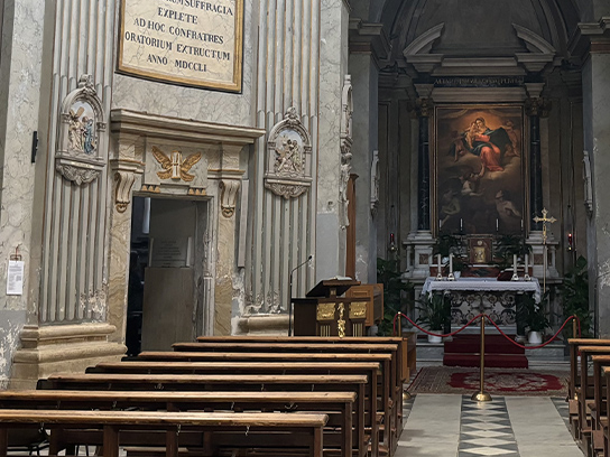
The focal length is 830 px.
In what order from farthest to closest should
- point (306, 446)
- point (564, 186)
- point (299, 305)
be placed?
point (564, 186), point (299, 305), point (306, 446)

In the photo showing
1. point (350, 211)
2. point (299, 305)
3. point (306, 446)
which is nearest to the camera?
point (306, 446)

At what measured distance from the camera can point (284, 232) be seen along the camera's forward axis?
12.1 m

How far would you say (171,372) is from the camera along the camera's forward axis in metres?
6.19

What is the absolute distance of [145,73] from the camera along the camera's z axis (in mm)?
11095

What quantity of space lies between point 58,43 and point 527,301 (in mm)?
10511

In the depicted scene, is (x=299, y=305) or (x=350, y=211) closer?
(x=299, y=305)

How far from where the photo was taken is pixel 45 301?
394 inches

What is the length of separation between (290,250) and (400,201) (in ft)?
29.6

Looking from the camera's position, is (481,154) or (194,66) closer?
(194,66)

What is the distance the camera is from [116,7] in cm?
1081

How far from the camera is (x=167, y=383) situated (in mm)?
5706

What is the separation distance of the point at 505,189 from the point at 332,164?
866cm

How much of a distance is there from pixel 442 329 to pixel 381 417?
10.6m

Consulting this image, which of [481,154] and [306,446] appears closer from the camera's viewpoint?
[306,446]

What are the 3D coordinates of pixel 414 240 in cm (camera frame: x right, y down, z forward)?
(266, 29, 2004)

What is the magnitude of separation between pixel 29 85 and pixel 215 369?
16.2 feet

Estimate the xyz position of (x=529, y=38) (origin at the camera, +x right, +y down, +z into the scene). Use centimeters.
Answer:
(547, -465, 1957)

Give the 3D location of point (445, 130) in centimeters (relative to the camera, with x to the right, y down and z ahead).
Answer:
(353, -247, 2053)

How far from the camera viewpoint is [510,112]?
66.3 ft

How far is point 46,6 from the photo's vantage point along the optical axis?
10.1m

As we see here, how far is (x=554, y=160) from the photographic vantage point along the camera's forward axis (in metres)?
19.8

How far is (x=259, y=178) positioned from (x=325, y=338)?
12.6ft
